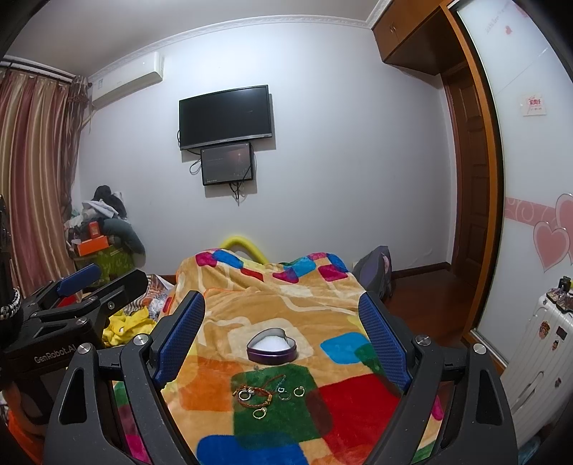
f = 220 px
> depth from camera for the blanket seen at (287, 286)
roughly 0.90 m
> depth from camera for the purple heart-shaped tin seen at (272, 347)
roughly 0.43 m
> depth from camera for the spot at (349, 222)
roughly 1.73 m
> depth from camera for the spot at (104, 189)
roughly 1.56 m
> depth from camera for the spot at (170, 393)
roughly 0.28 m
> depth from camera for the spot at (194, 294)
roughly 0.11 m
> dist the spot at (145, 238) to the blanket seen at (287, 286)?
roughly 1.51 m
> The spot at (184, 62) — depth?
roughly 1.37 m
